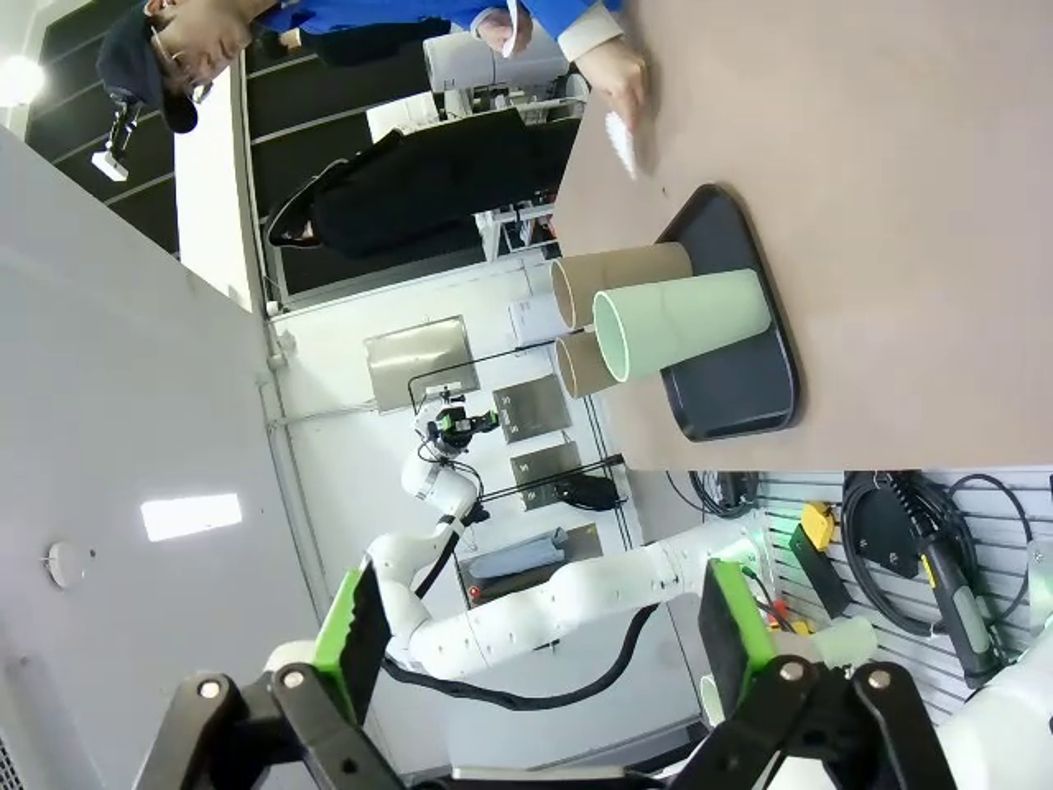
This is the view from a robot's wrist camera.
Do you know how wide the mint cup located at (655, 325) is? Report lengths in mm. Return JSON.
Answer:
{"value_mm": 71}
